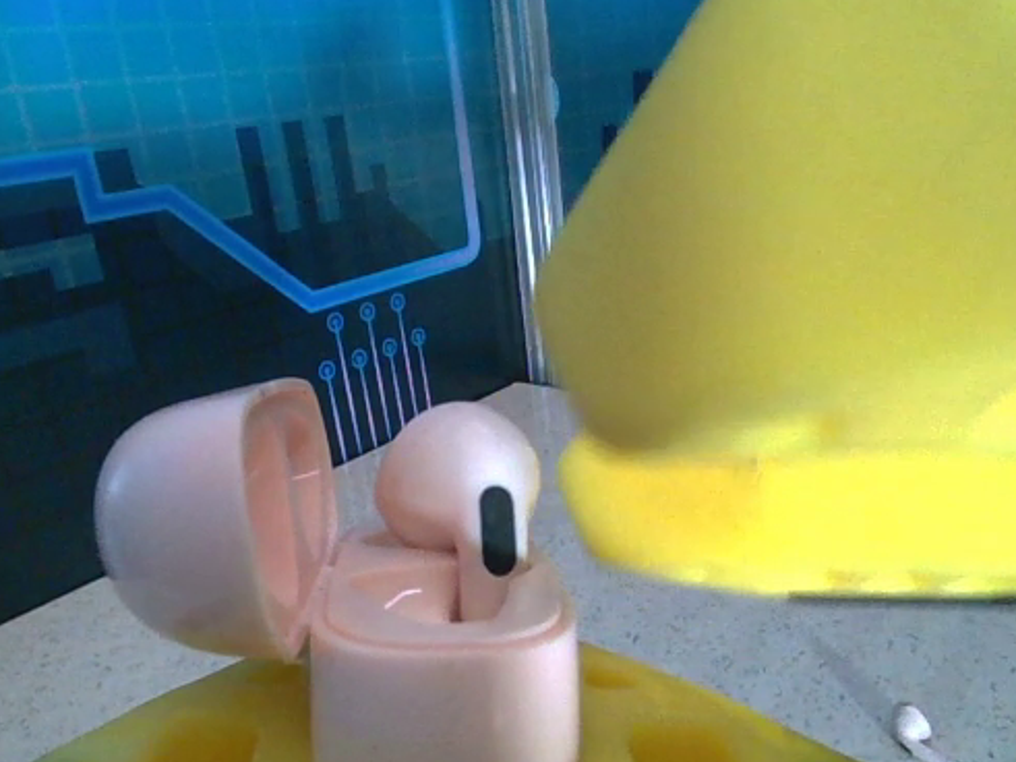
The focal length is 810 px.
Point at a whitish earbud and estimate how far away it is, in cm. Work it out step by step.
Location: (460, 473)
Endpoints: (418, 545), (535, 452)
Span in the image = √((535 − 418)² + (545 − 452)²) = 149 px
Physical span ≈ 1.4 cm
Distance = focal length × physical span / span in the image = 810 × 1.4 / 149 = 7.6 cm
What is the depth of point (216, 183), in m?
0.617
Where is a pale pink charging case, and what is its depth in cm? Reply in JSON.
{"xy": [445, 723], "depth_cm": 5.1}
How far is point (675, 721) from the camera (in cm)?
6.7
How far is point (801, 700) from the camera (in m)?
0.374
